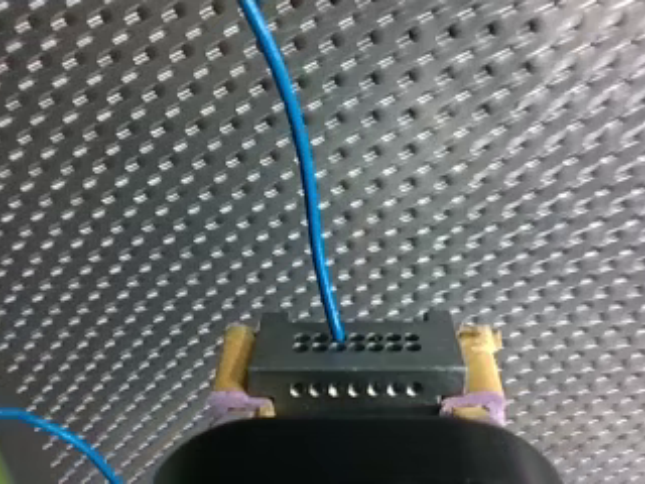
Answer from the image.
The dark connector block at (355, 380) — depth? Answer: roughly 113 mm
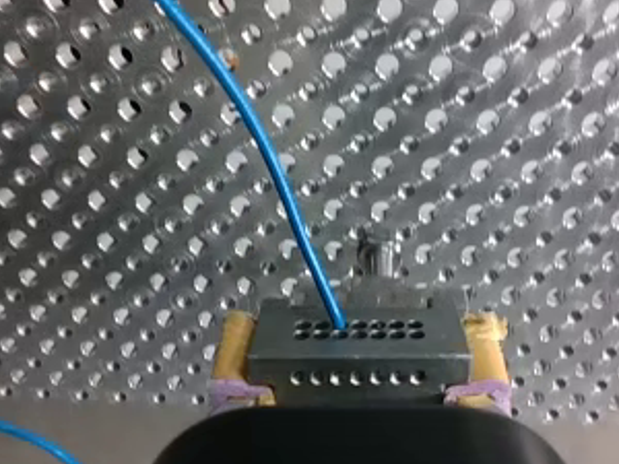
The spot at pixel (34, 423) — depth? Answer: roughly 342 mm
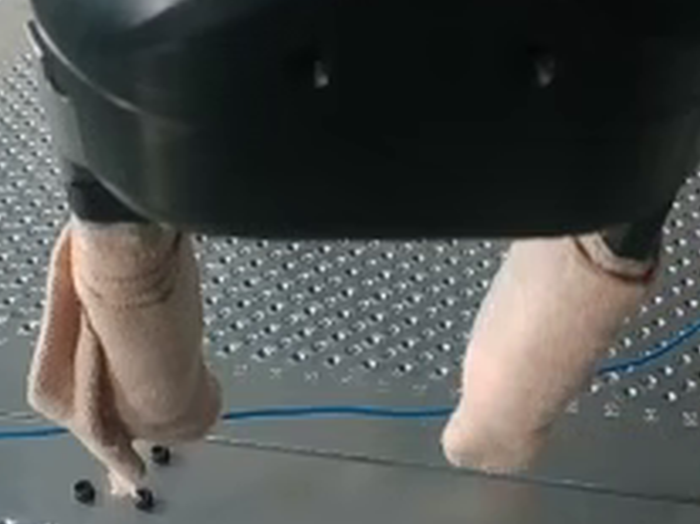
The spot at pixel (464, 471) — depth? Answer: roughly 508 mm
